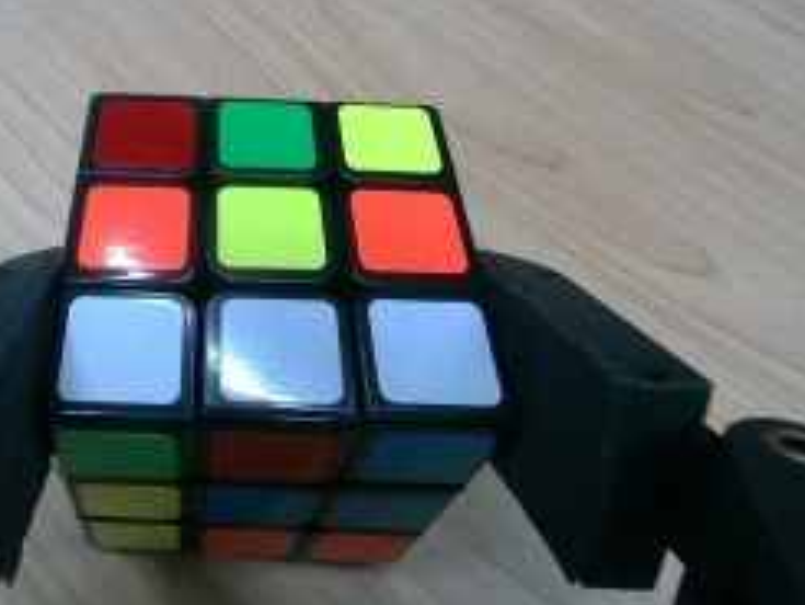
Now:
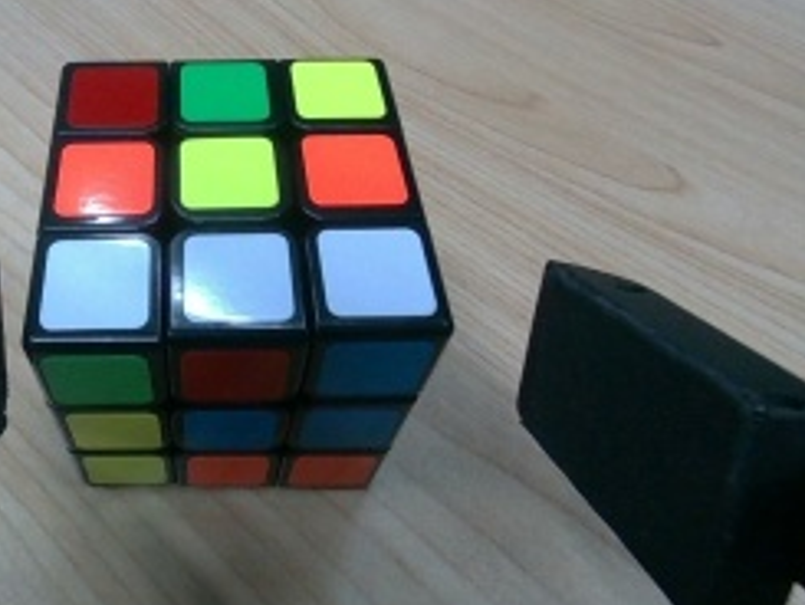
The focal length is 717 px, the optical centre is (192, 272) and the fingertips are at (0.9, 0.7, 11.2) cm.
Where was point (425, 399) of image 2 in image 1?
[472, 488]
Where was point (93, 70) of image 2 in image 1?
[124, 103]
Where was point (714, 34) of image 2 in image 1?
[748, 102]
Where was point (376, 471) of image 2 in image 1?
[406, 551]
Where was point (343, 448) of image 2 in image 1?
[375, 529]
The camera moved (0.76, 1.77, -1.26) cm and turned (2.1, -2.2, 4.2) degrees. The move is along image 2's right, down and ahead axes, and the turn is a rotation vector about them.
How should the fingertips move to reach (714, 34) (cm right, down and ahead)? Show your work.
Match in image 1: (748, 102)
Lens distortion: small
With the camera's turn undone = (748, 102) rotated by (-2.1, 2.2, -4.2) degrees = (775, 83)
Shift in x = 775 - 714 = 61 px
Pixels from centre = 775 - 192 = 583 px
Depth = (focal length × move right - pixels from centre × move ahead) / shift = (717 × 0.76 - 583 × (-1.26)) / 61 = (544.92 - (-734.58)) / 61 = 1279.5 / 61 = 21.0 cm
Right of the camera ≈ 15.5 cm
Down from the camera ≈ -7.0 cm
Offset = (right, down, depth) - fingertips = (15.5, -7.0, 21.0) - (0.9, 0.7, 11.2) = (14.6, -7.7, 9.8) cm
Is that point where the fingertips would close? no
